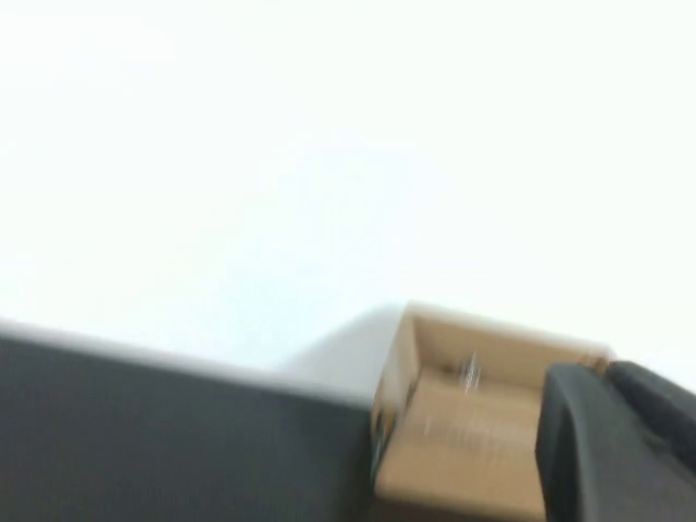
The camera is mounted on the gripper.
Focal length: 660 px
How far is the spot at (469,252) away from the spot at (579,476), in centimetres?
52.5 centimetres

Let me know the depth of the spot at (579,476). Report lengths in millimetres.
88 millimetres

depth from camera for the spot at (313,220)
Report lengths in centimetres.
59.4 centimetres

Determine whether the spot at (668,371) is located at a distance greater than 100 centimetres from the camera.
No

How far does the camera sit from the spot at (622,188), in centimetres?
57.2 centimetres

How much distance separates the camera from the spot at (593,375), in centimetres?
10.8 centimetres

